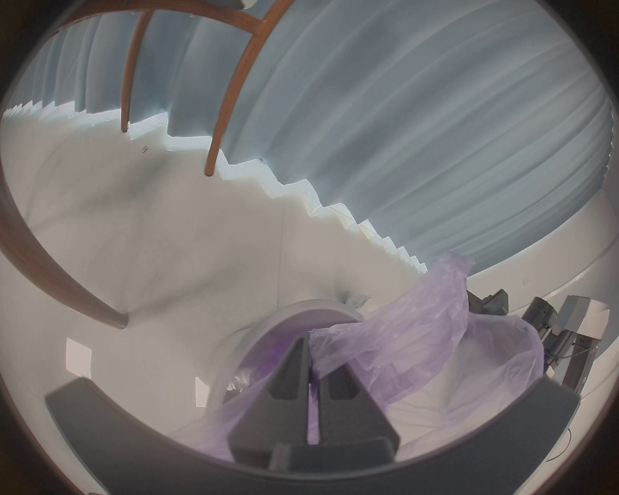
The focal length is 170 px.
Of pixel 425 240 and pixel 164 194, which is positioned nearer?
pixel 164 194

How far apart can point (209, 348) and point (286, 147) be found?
21.55 inches

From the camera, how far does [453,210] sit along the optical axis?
2.245 feet

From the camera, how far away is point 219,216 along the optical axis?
1.276ft

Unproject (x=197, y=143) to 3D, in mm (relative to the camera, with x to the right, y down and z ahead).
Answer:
(-360, -338, 421)

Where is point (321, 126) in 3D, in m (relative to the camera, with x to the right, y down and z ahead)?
(0.033, -0.314, 0.372)

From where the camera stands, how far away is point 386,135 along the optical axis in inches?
16.09

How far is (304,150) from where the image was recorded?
431 mm

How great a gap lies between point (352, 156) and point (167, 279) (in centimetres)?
60.4

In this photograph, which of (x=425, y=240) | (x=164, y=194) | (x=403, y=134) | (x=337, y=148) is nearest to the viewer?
(x=164, y=194)

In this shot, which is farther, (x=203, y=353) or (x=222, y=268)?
(x=222, y=268)

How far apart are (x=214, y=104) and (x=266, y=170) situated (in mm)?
279

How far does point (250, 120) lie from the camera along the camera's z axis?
0.337 m

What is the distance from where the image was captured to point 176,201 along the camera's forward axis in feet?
1.077

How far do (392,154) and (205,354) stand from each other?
673 millimetres

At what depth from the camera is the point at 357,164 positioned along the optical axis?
0.492 metres

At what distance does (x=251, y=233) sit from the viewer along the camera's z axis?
1.410 ft

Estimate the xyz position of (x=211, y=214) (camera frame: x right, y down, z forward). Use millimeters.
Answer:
(-244, -84, 377)

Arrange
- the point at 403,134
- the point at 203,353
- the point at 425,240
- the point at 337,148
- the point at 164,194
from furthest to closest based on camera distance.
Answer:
the point at 425,240 → the point at 337,148 → the point at 403,134 → the point at 164,194 → the point at 203,353

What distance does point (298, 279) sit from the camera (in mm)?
463

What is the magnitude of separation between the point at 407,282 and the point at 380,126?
2.888ft

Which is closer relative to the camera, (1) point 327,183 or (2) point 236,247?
(2) point 236,247

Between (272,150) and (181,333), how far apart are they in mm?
548
